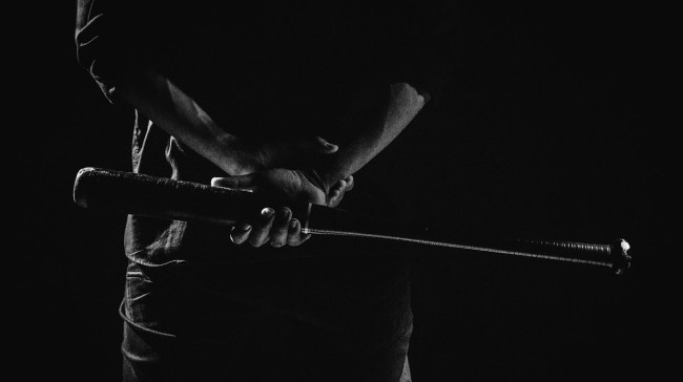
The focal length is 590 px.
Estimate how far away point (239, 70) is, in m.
1.073
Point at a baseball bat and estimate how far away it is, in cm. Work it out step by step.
Pixel: (309, 217)
Opposite edges: (74, 184), (628, 259)
Size in the image = √((628 − 74)² + (259 − 184)²) = 559 px
Real size ≈ 81.0 cm
Distance = focal length × real size ÷ size in the image = 590 × 81.0 ÷ 559 = 85.5 cm
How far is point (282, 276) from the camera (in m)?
1.041
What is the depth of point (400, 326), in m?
1.103
